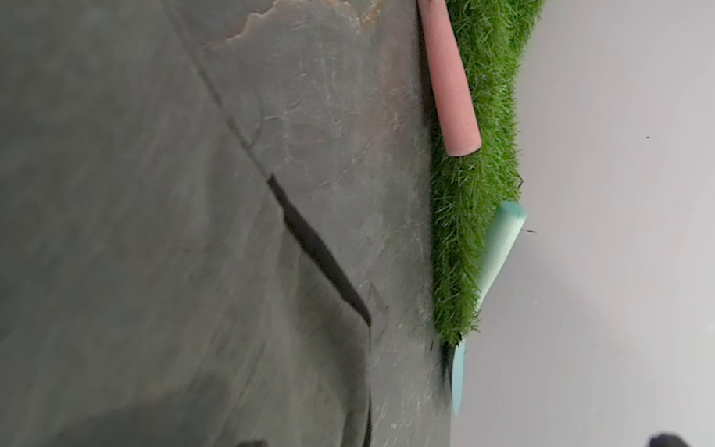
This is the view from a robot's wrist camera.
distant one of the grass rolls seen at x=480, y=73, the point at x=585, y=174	the point at x=585, y=174
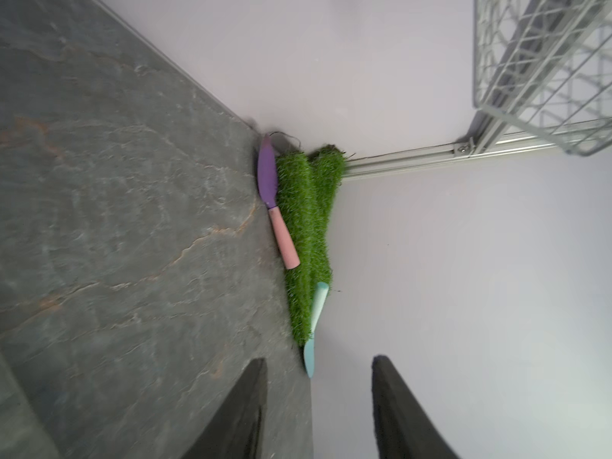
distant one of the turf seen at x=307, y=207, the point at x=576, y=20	the turf seen at x=307, y=207
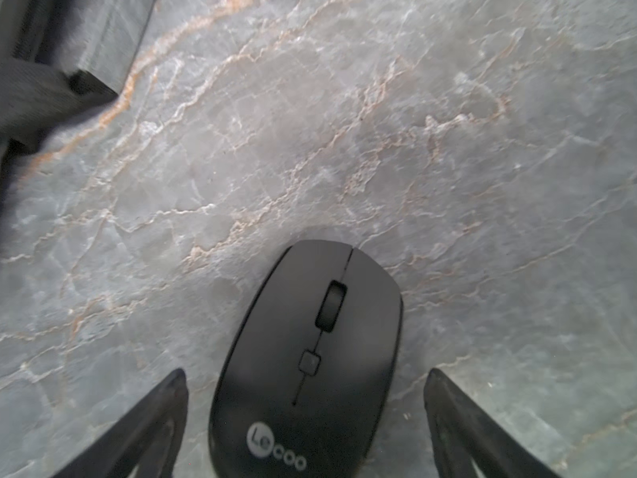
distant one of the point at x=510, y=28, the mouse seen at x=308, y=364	the point at x=510, y=28
